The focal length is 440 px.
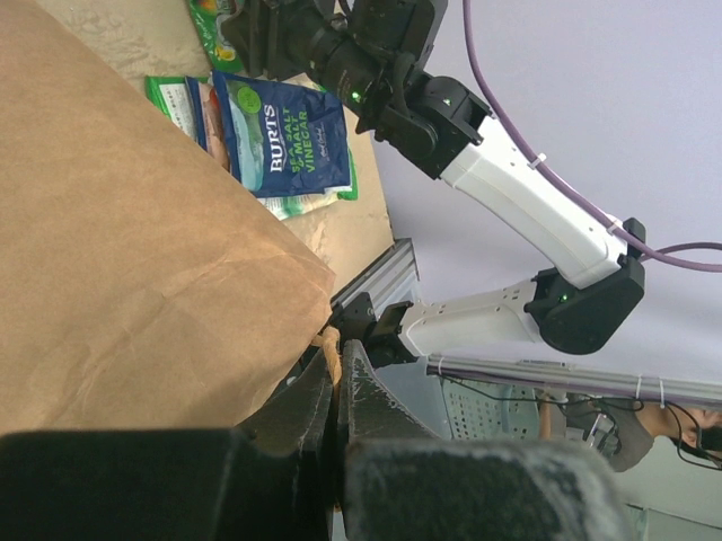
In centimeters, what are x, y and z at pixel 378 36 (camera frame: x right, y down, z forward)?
(0.9, -19.1, 35.0)

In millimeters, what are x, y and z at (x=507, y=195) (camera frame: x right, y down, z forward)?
(128, -72, 399)

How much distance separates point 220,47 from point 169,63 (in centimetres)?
6.4

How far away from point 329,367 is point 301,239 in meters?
0.550

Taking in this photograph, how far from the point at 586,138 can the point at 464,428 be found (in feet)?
2.432

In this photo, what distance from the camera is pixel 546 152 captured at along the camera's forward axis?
713 millimetres

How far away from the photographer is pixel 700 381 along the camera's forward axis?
2.490 feet

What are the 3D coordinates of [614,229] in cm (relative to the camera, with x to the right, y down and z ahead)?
(23.4, -4.3, 41.2)

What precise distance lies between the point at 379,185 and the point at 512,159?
467 millimetres

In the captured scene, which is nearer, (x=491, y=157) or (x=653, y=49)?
(x=491, y=157)

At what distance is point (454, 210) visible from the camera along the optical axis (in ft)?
2.768

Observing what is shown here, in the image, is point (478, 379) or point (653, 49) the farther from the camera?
point (478, 379)

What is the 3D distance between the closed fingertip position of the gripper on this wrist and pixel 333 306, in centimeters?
57.6

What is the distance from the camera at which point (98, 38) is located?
0.406 m

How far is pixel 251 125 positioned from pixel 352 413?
1.544 feet

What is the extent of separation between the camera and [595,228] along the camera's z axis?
0.405 metres

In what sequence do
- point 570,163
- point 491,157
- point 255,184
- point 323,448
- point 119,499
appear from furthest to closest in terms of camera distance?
point 570,163 → point 255,184 → point 491,157 → point 323,448 → point 119,499

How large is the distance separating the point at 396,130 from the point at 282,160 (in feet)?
0.684

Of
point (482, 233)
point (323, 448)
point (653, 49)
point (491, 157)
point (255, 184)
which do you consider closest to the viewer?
point (323, 448)

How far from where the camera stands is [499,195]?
40.2 centimetres

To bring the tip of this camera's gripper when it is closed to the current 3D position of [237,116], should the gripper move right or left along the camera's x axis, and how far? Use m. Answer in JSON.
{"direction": "left", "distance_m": 0.135}

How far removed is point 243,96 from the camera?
1.605 ft

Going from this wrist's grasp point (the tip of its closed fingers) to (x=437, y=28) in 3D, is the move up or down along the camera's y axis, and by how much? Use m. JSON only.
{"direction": "up", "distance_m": 0.224}

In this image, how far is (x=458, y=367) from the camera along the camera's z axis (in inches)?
37.22

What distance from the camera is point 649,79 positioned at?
0.602 meters

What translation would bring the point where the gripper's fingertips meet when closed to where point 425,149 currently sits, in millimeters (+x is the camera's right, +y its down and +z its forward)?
(59, -133, 229)

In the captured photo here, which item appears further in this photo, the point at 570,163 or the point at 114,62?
the point at 570,163
